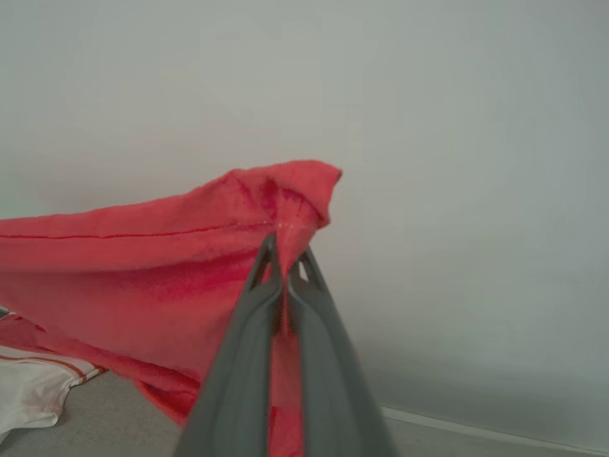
Which one is closer up, the point at (92, 388) or the point at (223, 33)?
point at (223, 33)

How far does the point at (51, 104) lie from the point of view of this shot (inches)?
10.1

In terms of distance from the camera, does the point at (498, 265) exceed the point at (277, 61)? (yes/no)
yes

The point at (63, 188) vs the point at (97, 371): is the first one farther from the camera? (yes/no)
yes

So how far is the point at (97, 371) from the point at (223, 33) (inches)?
12.0

how far apart the point at (92, 388) and the point at (51, 104)
Give it in inches.
10.1

